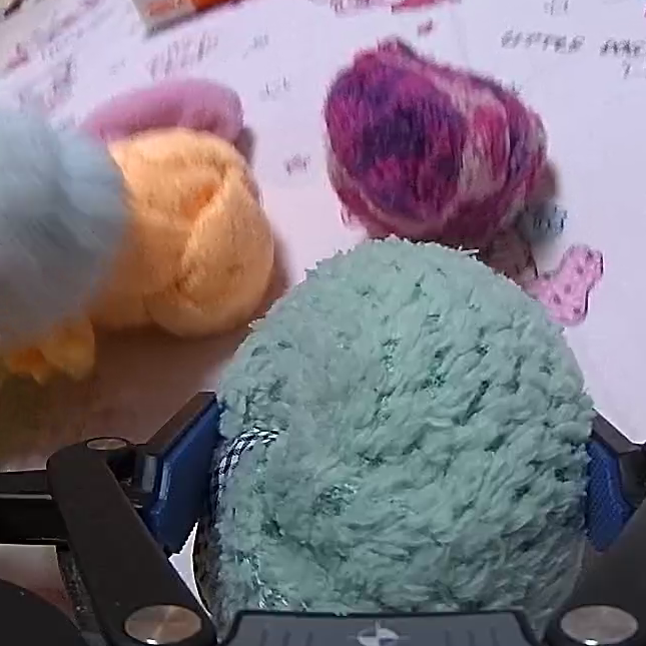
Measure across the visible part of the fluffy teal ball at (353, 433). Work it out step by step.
Real size ~ 5.6 cm
Opposite edges: (219, 425), (584, 447)
Size in pixels = sqrt((584 - 219)**2 + (447 - 425)**2) = 366 px
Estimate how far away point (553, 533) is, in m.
0.10
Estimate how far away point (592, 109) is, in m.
0.26
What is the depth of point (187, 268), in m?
0.21
